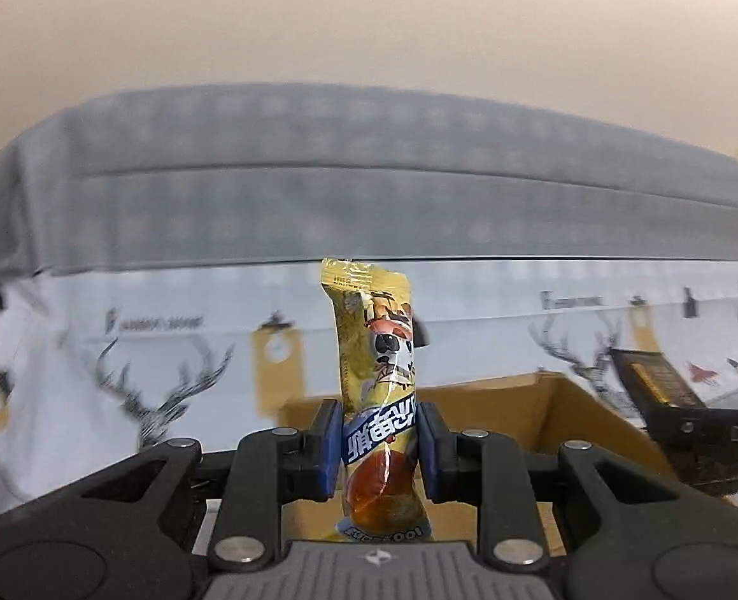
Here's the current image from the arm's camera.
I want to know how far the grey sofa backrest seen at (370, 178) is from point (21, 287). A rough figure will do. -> About 50 centimeters.
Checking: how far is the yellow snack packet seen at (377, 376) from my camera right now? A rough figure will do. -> About 14 centimeters.
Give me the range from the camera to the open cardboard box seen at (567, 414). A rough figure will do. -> About 44 centimeters.
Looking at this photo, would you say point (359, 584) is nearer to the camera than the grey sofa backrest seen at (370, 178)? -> Yes.
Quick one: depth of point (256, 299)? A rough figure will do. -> About 58 centimeters.
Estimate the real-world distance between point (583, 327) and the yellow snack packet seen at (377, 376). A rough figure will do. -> About 65 centimeters.
